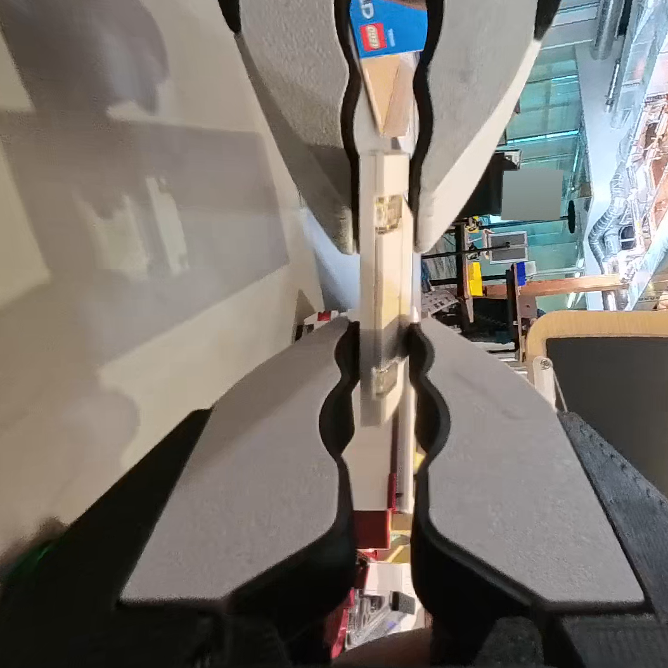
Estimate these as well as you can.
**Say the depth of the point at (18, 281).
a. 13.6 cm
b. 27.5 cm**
a. 13.6 cm

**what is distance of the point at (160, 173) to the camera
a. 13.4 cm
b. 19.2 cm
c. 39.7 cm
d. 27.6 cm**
b. 19.2 cm

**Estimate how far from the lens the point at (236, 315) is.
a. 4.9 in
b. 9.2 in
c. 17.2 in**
b. 9.2 in

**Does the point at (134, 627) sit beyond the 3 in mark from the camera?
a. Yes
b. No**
b. No

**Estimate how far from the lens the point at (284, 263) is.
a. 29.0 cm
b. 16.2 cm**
a. 29.0 cm

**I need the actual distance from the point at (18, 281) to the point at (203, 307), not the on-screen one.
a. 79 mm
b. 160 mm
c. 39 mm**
a. 79 mm

